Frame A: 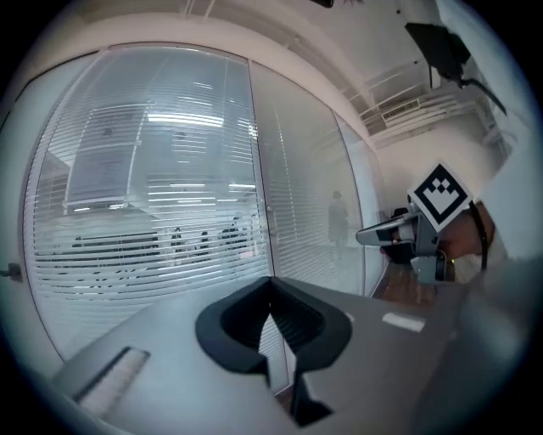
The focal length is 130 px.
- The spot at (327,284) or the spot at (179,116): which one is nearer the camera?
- the spot at (179,116)
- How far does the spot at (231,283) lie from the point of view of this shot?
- 39.9 centimeters
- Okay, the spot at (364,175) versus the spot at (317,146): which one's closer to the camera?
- the spot at (317,146)
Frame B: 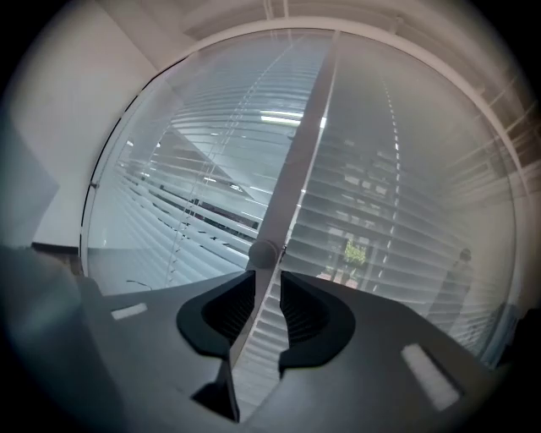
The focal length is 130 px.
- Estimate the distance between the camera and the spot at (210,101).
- 23.6 centimeters
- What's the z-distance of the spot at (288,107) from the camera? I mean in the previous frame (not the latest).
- 68.3 centimeters
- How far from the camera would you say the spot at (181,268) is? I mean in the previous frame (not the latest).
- 32.2 centimeters
